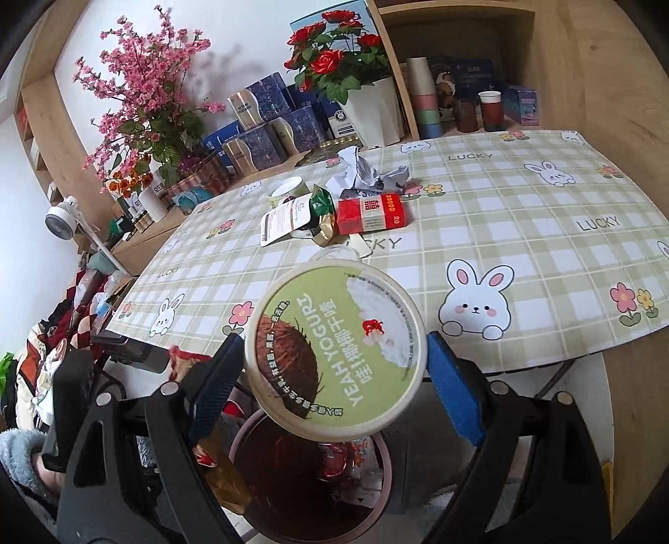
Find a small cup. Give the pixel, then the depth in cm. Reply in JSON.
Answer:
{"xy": [287, 191], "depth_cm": 43.0}

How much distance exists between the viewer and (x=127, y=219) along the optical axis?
4.476ft

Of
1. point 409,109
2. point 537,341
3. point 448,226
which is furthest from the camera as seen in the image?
point 409,109

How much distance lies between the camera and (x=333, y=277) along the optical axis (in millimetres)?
120

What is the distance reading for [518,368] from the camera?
0.158 meters

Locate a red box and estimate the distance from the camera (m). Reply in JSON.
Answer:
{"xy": [370, 213], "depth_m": 0.327}

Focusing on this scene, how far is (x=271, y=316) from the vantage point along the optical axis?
0.357 ft

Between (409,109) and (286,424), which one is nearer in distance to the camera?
(286,424)

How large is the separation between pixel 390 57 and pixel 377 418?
66.0 centimetres

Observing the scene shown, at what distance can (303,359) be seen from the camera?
10.1cm

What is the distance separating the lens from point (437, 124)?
57.7 centimetres

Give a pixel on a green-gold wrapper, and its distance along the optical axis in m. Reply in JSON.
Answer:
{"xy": [319, 209], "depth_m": 0.361}

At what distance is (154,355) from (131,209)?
41.67 inches

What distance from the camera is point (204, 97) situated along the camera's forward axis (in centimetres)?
89.4

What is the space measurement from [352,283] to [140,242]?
1.489 meters

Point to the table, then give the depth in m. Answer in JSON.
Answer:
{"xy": [501, 201], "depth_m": 0.302}

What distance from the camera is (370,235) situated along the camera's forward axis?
0.345m

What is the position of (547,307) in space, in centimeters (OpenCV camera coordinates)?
(19.9, 3.7, 18.0)

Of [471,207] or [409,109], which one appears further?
[409,109]

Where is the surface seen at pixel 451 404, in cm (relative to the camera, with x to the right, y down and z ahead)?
(4.3, 5.0, 7.9)

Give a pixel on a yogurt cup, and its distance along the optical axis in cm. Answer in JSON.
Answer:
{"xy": [334, 351], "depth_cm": 10.3}

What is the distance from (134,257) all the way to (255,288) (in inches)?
58.04

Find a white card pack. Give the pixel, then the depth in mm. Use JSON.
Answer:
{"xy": [284, 220], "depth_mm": 406}
